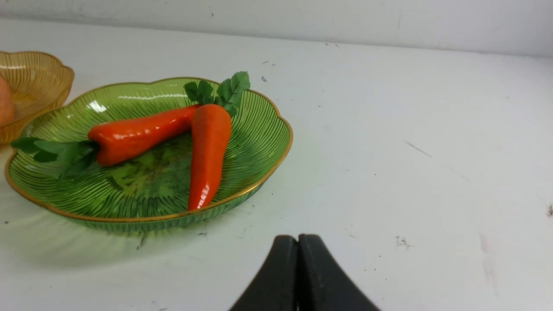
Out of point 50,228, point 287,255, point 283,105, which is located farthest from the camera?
point 283,105

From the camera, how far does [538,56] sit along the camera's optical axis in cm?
71.8

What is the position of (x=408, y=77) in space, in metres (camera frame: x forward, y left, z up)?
(0.614, -0.194, 0.134)

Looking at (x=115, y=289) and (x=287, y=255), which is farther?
(x=115, y=289)

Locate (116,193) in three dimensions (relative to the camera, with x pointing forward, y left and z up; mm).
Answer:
(354, 152, -28)

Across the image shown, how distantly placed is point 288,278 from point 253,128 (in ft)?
1.143

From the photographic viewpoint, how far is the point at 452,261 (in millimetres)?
306

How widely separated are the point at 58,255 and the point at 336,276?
280 mm

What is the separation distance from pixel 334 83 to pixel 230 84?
208 millimetres

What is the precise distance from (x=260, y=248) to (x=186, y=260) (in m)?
0.057

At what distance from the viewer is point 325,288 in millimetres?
84

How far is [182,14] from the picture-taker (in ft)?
2.463

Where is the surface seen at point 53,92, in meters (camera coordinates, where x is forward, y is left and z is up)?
(0.464, 0.273, 0.083)

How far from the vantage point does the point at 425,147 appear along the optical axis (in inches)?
17.40

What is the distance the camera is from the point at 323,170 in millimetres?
398

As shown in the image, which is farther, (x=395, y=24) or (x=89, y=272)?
(x=395, y=24)

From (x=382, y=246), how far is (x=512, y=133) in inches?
10.87

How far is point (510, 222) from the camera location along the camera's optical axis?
347 millimetres

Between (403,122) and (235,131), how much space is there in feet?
0.689

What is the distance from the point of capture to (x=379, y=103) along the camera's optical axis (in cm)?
53.1

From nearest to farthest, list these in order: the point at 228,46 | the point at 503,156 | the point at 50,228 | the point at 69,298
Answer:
the point at 69,298
the point at 50,228
the point at 503,156
the point at 228,46

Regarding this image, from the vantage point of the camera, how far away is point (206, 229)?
0.323m

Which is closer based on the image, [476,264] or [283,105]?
[476,264]
